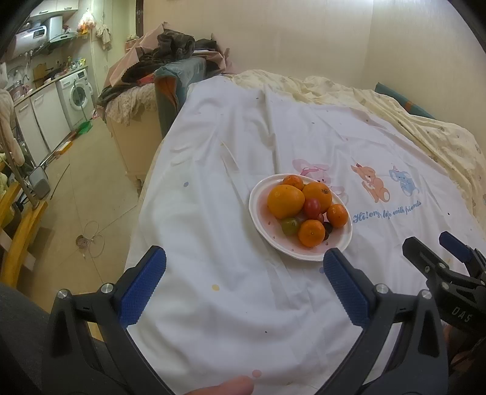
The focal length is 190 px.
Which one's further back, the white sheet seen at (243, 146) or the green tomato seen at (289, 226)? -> the white sheet
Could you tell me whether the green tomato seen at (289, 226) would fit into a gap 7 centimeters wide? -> yes
